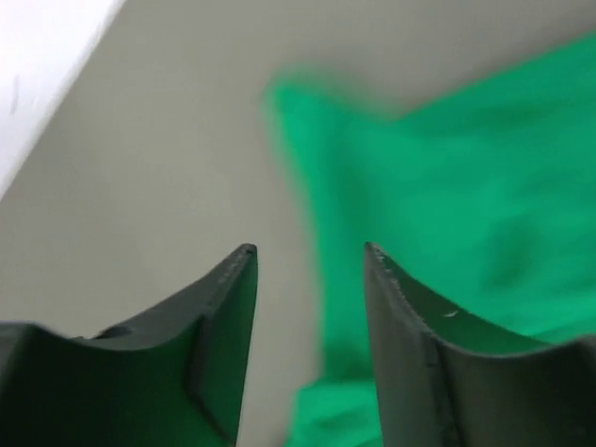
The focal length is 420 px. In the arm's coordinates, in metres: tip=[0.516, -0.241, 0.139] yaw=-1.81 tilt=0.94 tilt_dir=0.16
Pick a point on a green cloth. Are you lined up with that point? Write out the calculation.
Green cloth: at (494, 189)
Where the gripper would land if lowered vertically: (400, 226)
Error right in the picture ~ 0.050 m
Error up in the picture ~ 0.022 m
Picture right, in the arm's axes = (cos(yaw), sin(yaw)) = (cos(-1.81), sin(-1.81)) = (-0.237, -0.972)
Picture up, in the arm's axes = (-sin(yaw), cos(yaw)) = (0.972, -0.237)
Move = error right * picture right + error up * picture up = 0.050 * (-0.237, -0.972) + 0.022 * (0.972, -0.237) = (0.010, -0.054) m
Target = tip + move = (0.516, -0.241) + (0.010, -0.054) = (0.526, -0.295) m
Distance to move = sqrt(0.010**2 + (-0.054)**2) = 0.055 m
Lined up (within 0.02 m)? 0.055 >= 0.02, so no
